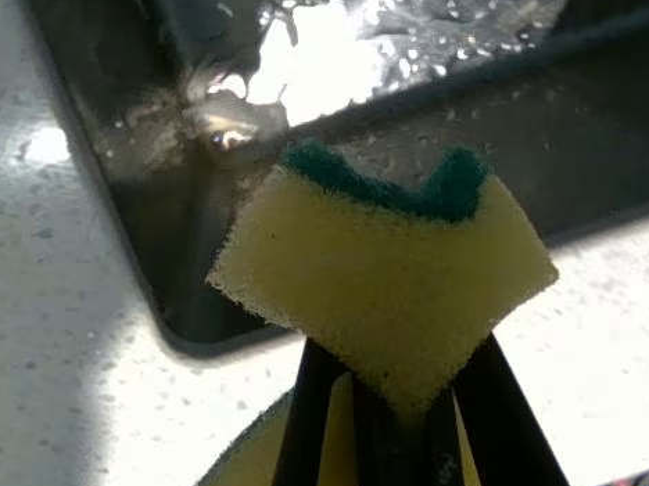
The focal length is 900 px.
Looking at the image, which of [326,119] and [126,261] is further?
[326,119]

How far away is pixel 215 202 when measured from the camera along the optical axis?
0.45 m

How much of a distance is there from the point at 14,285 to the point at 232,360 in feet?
0.24

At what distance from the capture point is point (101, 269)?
28.5 cm

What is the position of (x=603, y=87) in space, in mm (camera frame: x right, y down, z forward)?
(142, -78, 467)

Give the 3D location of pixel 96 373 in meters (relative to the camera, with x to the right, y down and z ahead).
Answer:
(-0.076, 0.044, 0.296)

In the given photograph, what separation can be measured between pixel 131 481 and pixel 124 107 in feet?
0.48

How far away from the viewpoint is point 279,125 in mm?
490

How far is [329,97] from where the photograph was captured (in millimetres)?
487

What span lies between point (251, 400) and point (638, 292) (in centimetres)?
13.6

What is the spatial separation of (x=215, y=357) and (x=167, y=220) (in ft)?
0.24

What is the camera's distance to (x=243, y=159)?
491mm

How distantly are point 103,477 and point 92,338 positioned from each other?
0.173 ft

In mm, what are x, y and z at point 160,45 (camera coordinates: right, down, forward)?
(-82, -98, 461)

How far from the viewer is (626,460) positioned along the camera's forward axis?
0.32 metres

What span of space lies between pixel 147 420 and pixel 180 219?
0.10 meters

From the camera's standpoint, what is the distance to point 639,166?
356mm

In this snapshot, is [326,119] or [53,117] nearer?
[53,117]

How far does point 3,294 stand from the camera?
28.4 cm

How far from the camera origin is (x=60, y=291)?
286mm
